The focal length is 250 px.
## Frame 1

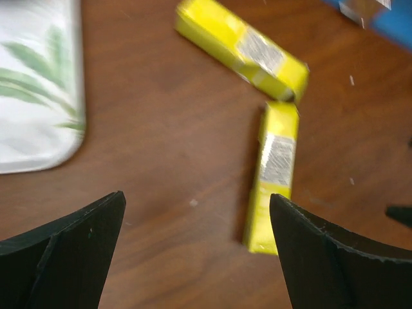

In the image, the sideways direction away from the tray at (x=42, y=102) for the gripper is right.
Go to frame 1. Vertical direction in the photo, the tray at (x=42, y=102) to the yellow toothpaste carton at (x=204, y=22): up.
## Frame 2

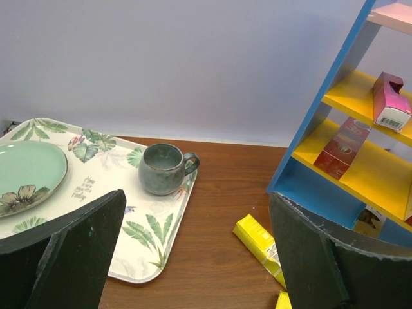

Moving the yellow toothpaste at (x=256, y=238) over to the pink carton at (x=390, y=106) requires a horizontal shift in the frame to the right.
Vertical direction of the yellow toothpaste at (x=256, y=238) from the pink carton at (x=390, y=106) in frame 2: down
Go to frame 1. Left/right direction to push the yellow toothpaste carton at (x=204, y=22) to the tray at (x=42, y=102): left.
